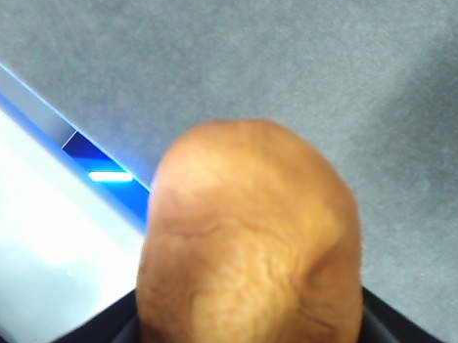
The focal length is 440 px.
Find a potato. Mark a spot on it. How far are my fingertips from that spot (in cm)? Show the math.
Where the fingertips would meet: pixel (255, 287), depth: about 13.4 cm
Potato: pixel (249, 282), depth: about 8.5 cm
Ahead = object depth - fingertip depth = 8.5 - 13.4 = -4.9 cm
Right of the fingertips: about -0.1 cm
Down from the fingertips: about -1.0 cm
Straight-line distance = sqrt(ahead^2 + right^2 + down^2) = sqrt((-4.9)^2 + (-0.1)^2 + (-1.0)^2) = 5.0 cm
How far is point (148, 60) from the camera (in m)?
0.291
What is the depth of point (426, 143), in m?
0.288
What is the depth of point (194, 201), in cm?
9.0
